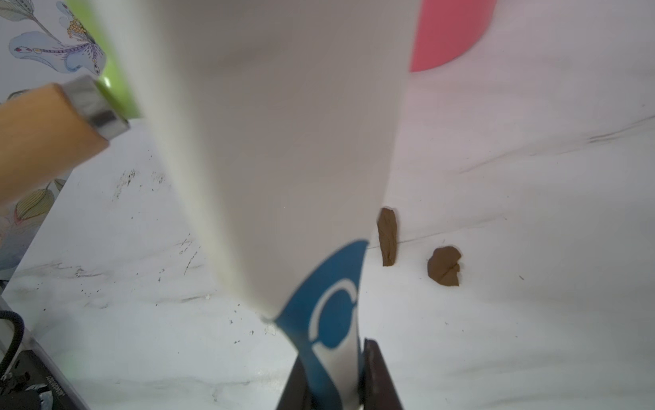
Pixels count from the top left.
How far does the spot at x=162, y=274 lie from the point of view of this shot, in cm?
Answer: 35.8
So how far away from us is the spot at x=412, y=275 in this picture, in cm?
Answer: 24.6
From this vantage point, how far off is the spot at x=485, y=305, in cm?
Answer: 21.8
